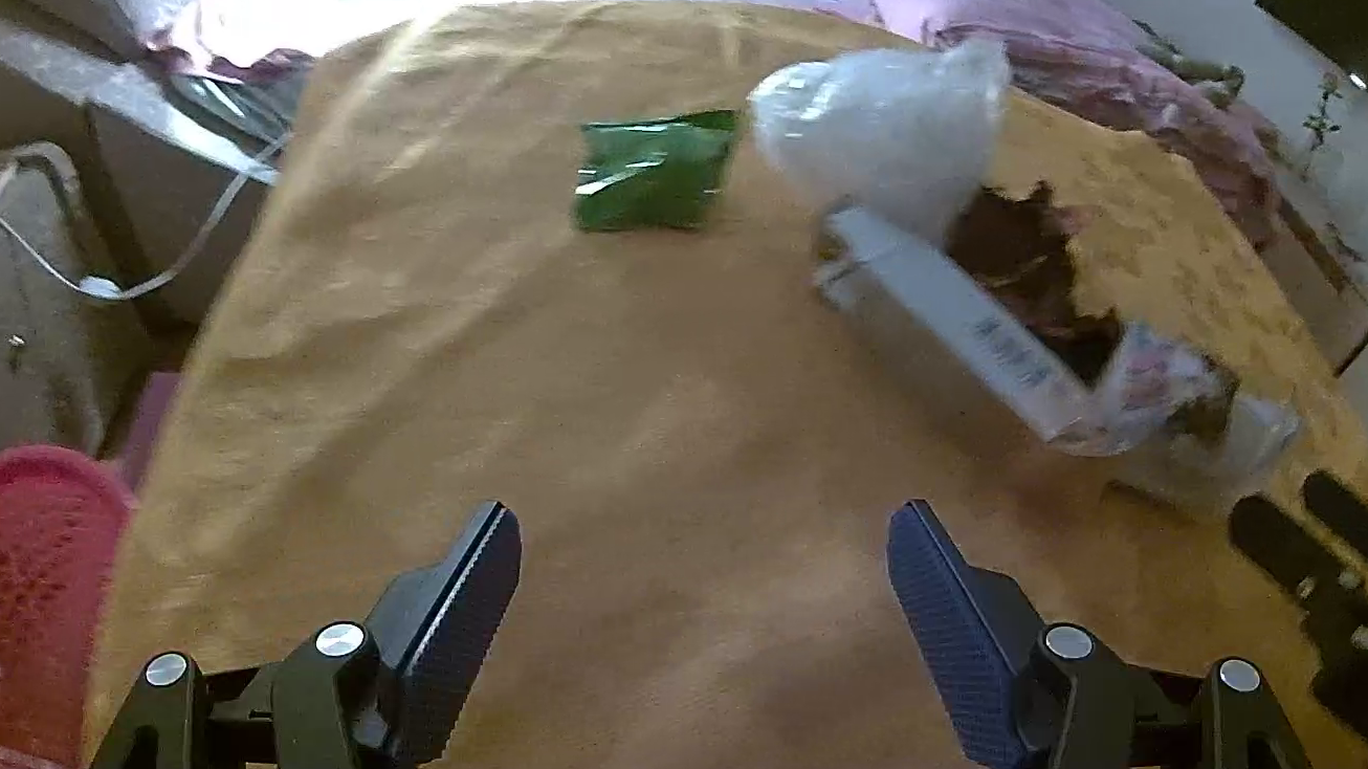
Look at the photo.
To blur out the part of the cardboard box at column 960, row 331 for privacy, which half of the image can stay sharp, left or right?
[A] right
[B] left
[B]
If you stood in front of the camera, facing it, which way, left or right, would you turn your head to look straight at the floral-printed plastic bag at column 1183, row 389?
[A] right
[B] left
[B]
